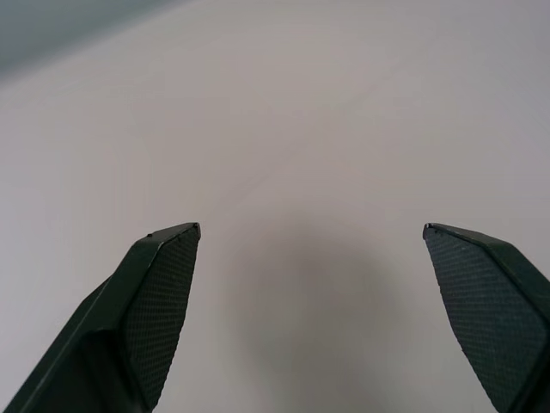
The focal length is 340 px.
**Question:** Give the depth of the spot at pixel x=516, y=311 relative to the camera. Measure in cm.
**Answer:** about 6.4 cm

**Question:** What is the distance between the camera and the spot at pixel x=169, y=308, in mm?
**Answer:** about 77 mm

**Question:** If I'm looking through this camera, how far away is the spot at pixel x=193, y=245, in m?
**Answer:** about 0.098 m

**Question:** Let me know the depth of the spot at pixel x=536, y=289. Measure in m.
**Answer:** about 0.063 m

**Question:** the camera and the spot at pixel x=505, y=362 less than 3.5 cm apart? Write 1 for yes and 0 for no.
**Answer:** 0

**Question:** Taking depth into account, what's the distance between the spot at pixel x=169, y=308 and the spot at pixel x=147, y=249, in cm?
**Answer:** about 1.5 cm

